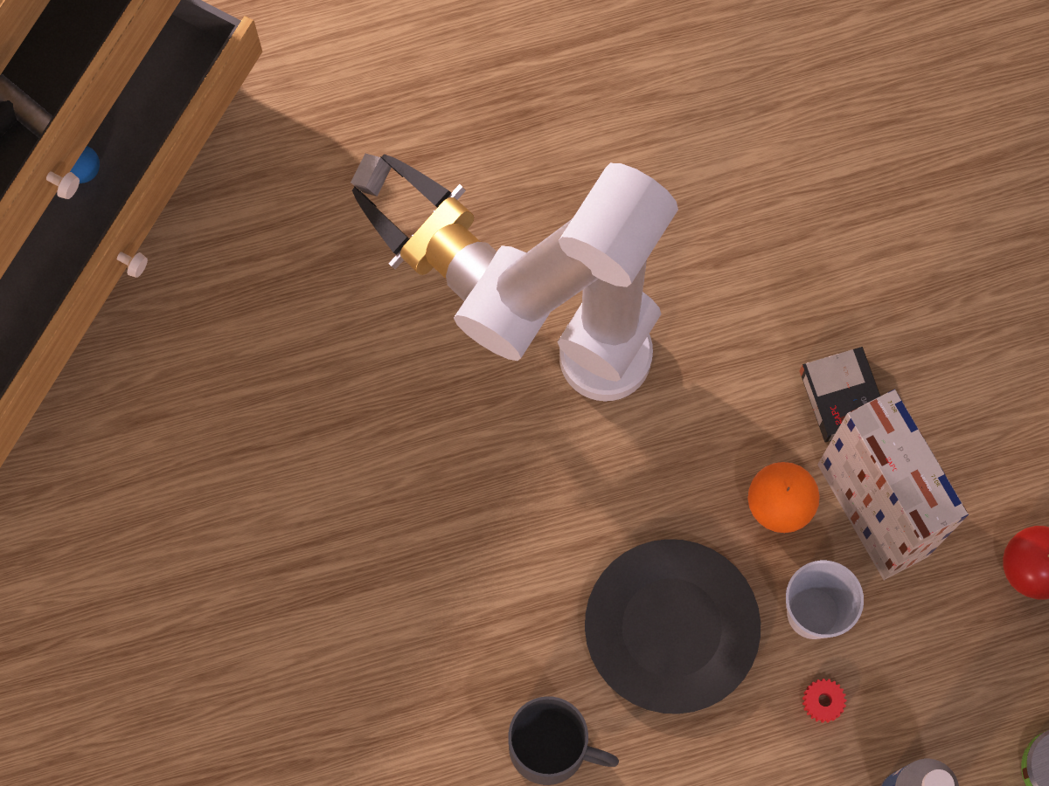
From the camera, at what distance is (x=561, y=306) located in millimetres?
2449

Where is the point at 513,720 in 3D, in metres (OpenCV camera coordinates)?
(-0.011, 0.342, 2.228)

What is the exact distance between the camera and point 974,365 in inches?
95.73

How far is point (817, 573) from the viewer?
2.309 meters

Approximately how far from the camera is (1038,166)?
8.189ft

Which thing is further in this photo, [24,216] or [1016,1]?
[1016,1]

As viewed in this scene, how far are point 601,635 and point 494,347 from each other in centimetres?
37.1

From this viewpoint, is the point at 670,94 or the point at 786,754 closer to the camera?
the point at 786,754

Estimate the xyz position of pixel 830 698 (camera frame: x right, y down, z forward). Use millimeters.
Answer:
(333, 332, 2321)

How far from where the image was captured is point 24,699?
7.637ft

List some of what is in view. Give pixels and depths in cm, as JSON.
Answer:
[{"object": "gear", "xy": [832, 695], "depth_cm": 231.6}, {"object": "block", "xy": [371, 175], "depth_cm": 230.1}]

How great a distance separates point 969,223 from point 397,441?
709 millimetres

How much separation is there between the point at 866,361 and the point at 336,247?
2.034ft

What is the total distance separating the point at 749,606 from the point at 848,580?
0.388 feet

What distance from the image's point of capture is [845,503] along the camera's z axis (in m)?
2.362

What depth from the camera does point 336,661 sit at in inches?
92.12

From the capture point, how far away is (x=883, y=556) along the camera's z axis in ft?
7.602
